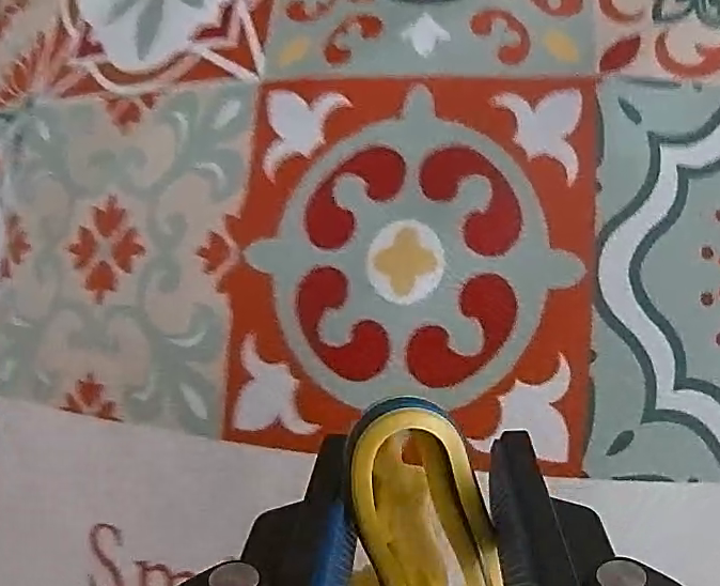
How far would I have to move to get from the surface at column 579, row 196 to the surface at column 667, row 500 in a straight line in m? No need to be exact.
About 0.08m.
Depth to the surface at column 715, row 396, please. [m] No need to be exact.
That's 0.14m.
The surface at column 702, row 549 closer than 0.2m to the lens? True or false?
true
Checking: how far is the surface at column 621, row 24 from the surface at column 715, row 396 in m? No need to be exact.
~0.10m
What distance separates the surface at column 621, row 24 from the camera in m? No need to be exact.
It's about 0.15m away.
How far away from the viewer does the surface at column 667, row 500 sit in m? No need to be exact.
The camera is 0.14m from the surface at column 667, row 500.
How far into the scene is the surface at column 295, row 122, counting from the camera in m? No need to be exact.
0.18m.
